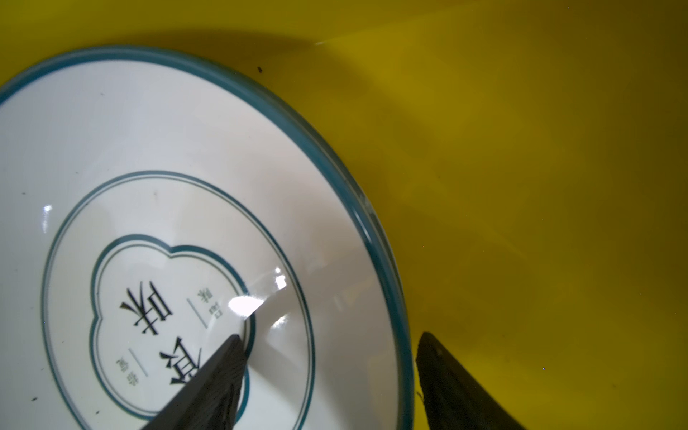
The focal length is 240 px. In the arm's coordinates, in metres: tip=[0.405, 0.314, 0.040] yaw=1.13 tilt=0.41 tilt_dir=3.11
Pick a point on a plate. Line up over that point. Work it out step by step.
Plate: at (190, 226)
Spot straight below the gripper: (327, 347)
Error right in the picture ≈ -0.055 m
Error up in the picture ≈ 0.044 m
Picture right, in the arm's axes = (cos(yaw), sin(yaw)) = (cos(1.13), sin(1.13)) = (0.427, 0.904)
Picture up, in the arm's axes = (-sin(yaw), cos(yaw)) = (-0.904, 0.427)
Move = error right × picture right + error up × picture up = -0.055 × (0.427, 0.904) + 0.044 × (-0.904, 0.427) = (-0.063, -0.031) m
Target = tip + move = (0.405, 0.314) + (-0.063, -0.031) = (0.342, 0.283) m
Length of the move = √((-0.063)² + (-0.031)²) = 0.070 m
Lined up to begin with (within 0.02 m)? 0.070 ≥ 0.02, so no
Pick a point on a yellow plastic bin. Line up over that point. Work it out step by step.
Yellow plastic bin: at (500, 115)
Spot straight below the gripper: (327, 347)
Error right in the picture ≈ 0.064 m
Error up in the picture ≈ 0.083 m
Picture right, in the arm's axes = (cos(yaw), sin(yaw)) = (cos(1.13), sin(1.13)) = (0.427, 0.904)
Picture up, in the arm's axes = (-sin(yaw), cos(yaw)) = (-0.904, 0.427)
Move = error right × picture right + error up × picture up = 0.064 × (0.427, 0.904) + 0.083 × (-0.904, 0.427) = (-0.048, 0.093) m
Target = tip + move = (0.405, 0.314) + (-0.048, 0.093) = (0.357, 0.407) m
Length of the move = √((-0.048)² + 0.093²) = 0.105 m
Lined up to begin with (within 0.02 m)? 0.105 ≥ 0.02, so no
